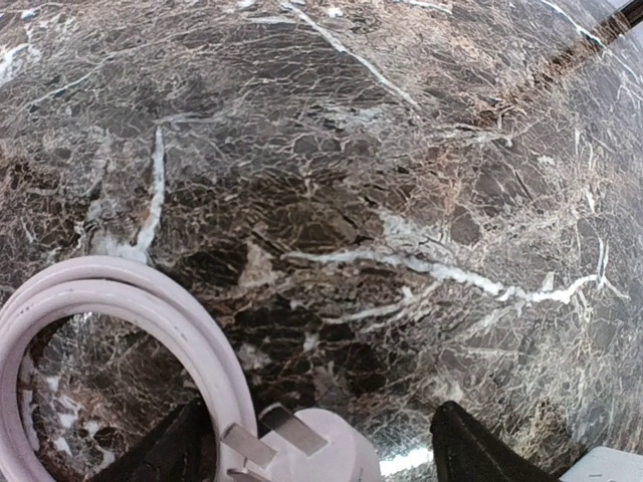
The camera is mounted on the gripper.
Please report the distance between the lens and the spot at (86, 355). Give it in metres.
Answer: 0.092 m.
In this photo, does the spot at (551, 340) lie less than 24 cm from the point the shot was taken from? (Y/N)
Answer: Y.
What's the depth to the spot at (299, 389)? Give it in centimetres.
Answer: 10.7 cm.
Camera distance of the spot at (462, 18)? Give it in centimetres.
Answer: 16.4 cm.
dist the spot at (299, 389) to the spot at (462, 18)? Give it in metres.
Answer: 0.214 m.
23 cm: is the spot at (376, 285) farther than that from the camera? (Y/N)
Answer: N.
